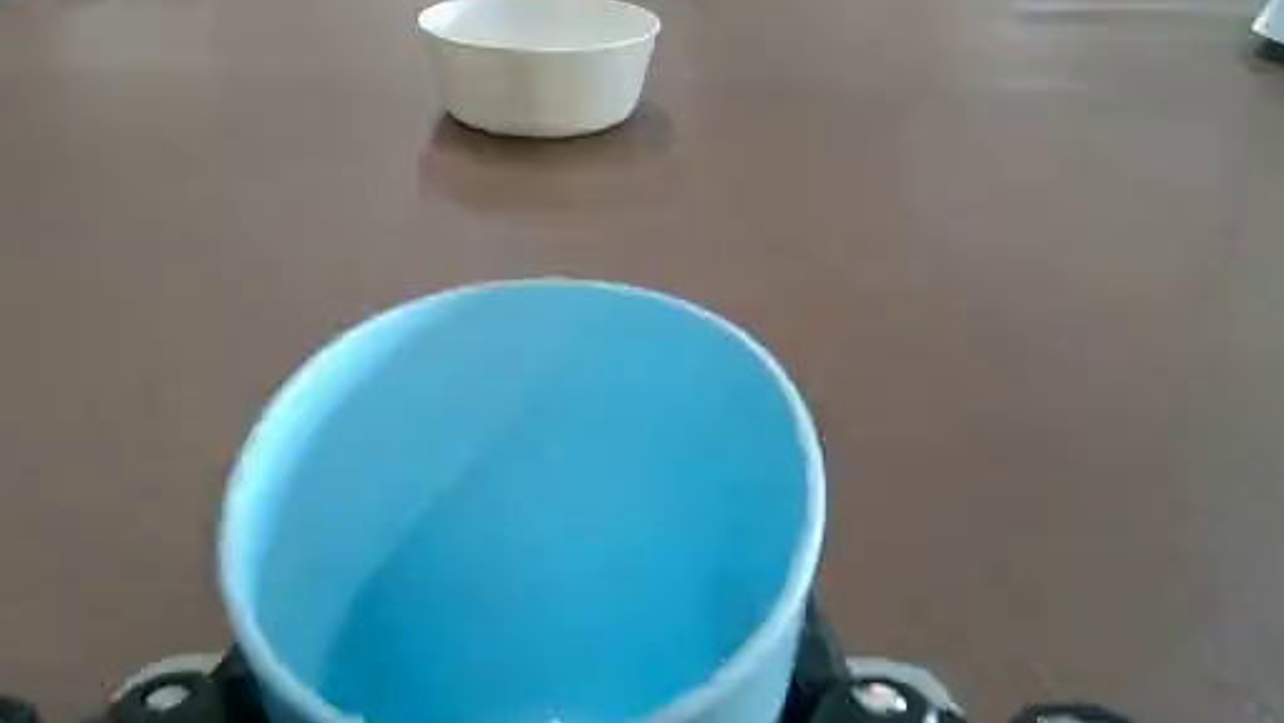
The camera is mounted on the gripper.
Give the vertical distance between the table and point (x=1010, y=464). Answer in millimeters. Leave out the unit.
0

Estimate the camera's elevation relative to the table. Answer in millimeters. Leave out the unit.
154

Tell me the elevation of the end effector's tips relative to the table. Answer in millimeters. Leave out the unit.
38

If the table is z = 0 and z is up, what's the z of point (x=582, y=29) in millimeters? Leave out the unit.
34

